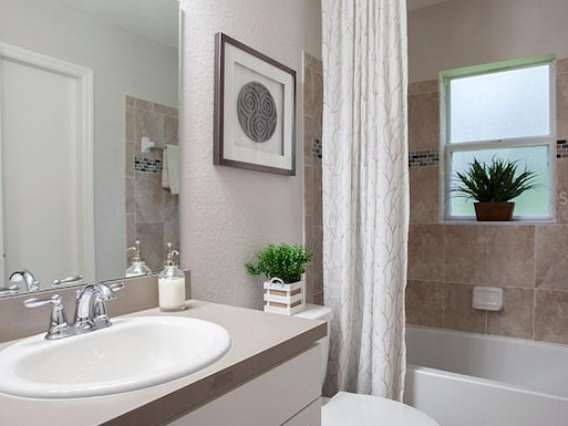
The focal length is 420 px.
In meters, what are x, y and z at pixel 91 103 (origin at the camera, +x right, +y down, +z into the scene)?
(-0.56, -0.32, 1.21)

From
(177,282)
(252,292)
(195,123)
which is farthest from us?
(252,292)

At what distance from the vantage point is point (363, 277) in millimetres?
2009

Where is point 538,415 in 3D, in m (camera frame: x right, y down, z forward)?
(1.05, 0.83, 1.78)

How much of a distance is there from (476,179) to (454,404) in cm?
136

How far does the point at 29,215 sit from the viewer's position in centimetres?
106

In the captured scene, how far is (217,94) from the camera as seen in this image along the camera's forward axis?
64.2 inches

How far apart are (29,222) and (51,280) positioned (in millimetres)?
161

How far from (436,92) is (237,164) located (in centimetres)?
170

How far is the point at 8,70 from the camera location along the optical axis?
3.28 feet

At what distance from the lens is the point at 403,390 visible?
2.00m

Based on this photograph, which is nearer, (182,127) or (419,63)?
(182,127)

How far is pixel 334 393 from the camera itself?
2.09 meters

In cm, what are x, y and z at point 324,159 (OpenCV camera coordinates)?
(20, -27, 209)

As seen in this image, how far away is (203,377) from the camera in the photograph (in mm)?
786

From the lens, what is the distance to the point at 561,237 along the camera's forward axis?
242 centimetres

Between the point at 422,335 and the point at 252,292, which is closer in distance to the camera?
the point at 252,292

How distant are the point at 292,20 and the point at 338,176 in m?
0.86

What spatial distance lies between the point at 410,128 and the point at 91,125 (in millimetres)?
2244

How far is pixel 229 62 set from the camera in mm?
1686

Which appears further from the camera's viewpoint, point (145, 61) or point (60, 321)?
point (145, 61)

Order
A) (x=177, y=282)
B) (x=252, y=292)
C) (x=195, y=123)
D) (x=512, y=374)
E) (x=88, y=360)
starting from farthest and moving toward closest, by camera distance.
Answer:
1. (x=512, y=374)
2. (x=252, y=292)
3. (x=195, y=123)
4. (x=177, y=282)
5. (x=88, y=360)

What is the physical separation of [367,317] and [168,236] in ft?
3.36
